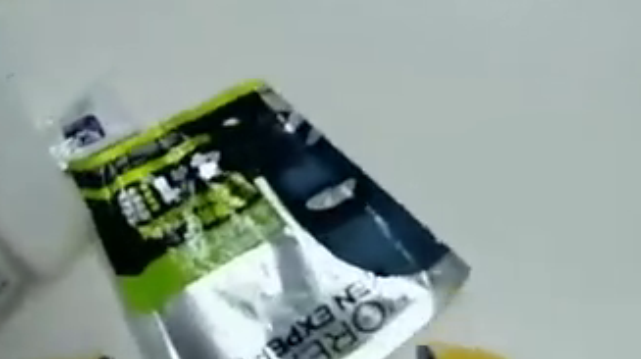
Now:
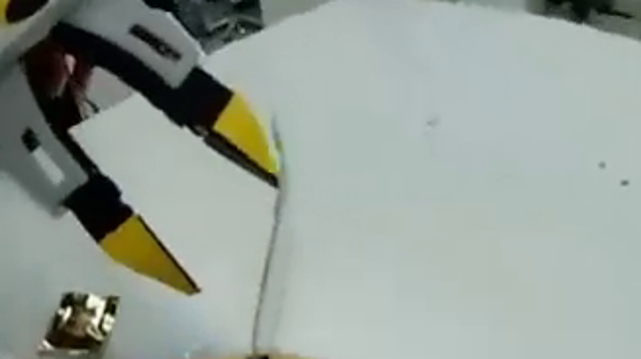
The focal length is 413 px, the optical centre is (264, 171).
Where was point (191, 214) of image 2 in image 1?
[83, 3]
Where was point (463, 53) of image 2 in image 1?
out of view
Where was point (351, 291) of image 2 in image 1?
[242, 25]
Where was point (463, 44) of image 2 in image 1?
out of view
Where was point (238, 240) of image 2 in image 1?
[129, 9]
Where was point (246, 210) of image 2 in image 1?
out of view
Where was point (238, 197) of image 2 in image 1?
out of view
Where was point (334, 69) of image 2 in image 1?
out of view
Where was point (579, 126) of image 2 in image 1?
out of view
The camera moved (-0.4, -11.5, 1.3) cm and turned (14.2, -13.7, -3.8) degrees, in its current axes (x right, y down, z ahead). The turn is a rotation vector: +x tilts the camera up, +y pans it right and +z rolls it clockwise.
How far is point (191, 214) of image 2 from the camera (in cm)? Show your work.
Same point in image 1: (83, 3)
Lens distortion: too large to triangulate
Depth ≈ 38.2 cm
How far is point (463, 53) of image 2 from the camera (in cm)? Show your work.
Same point in image 1: out of view, so can't triangulate
Depth ≈ 58.8 cm
